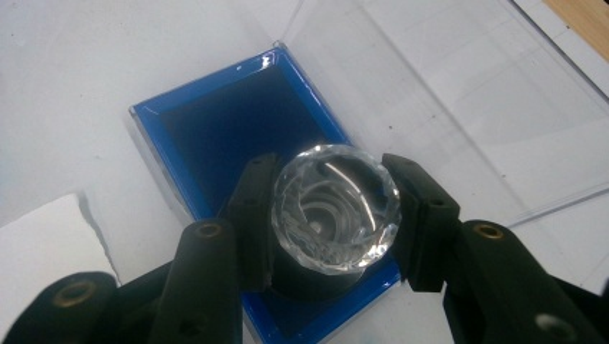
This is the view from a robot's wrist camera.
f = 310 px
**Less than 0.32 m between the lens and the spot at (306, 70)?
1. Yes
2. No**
1

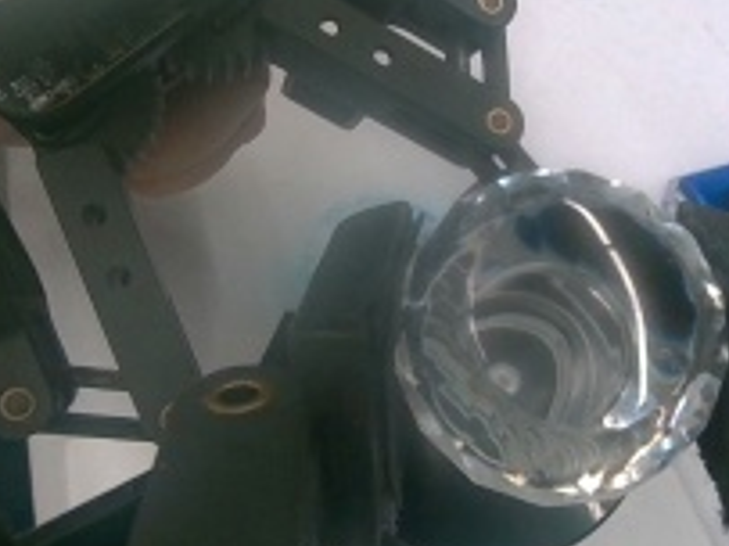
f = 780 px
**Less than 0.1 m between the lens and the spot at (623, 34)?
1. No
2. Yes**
1

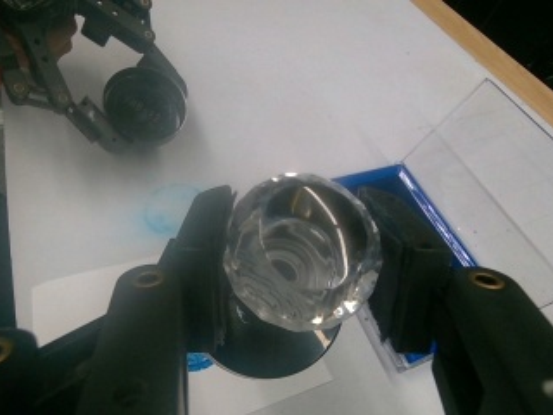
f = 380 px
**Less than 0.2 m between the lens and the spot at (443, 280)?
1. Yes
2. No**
1

